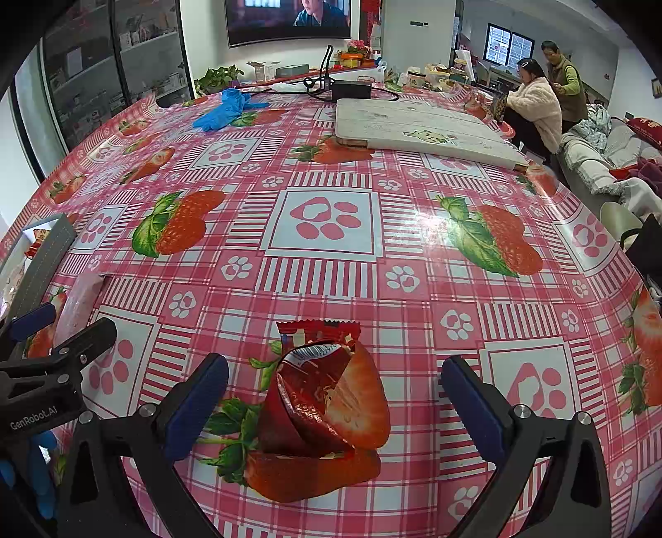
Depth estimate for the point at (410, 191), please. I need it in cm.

Around 18.7 cm

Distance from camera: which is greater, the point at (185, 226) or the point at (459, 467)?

The point at (185, 226)

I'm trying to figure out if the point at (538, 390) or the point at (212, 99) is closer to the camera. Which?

The point at (538, 390)

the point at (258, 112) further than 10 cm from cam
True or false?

True

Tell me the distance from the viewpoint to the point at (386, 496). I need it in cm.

Around 7.6 cm

